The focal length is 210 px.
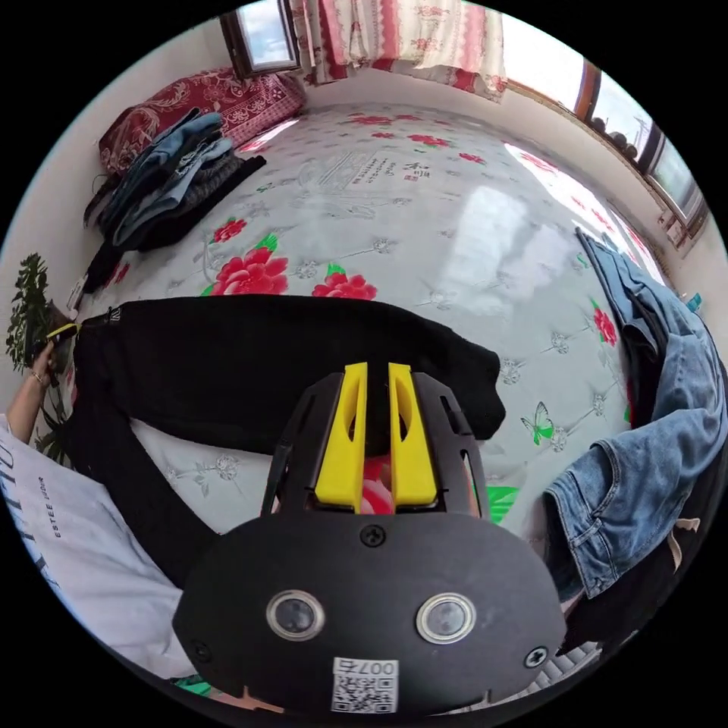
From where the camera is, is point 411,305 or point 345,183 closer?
point 411,305

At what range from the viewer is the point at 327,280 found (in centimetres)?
27.0

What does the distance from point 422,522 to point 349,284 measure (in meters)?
0.270

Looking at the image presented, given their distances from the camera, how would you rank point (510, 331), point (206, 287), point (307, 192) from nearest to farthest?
1. point (510, 331)
2. point (206, 287)
3. point (307, 192)

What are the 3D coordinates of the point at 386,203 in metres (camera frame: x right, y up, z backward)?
(0.045, 0.308, -0.318)

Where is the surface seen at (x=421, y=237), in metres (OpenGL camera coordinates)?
(0.093, 0.209, -0.287)

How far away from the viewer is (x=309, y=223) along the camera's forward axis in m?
0.311

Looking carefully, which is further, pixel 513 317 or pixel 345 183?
pixel 345 183

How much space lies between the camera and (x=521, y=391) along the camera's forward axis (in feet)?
0.703

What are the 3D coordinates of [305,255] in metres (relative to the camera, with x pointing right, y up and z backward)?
(-0.086, 0.174, -0.287)

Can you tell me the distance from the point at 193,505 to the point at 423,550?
316 millimetres

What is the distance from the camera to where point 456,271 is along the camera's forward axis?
265 millimetres

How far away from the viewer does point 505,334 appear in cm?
23.6

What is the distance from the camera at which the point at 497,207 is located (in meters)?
0.317

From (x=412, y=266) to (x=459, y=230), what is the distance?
135mm

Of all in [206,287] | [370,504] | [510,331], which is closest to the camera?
[370,504]

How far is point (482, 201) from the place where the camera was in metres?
0.322

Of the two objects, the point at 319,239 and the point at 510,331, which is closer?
the point at 510,331

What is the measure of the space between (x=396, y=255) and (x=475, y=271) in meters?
0.119

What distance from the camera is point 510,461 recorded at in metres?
0.193

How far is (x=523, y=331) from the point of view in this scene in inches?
9.30

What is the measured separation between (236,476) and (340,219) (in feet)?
1.349

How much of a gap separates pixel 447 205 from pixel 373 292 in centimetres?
26.7
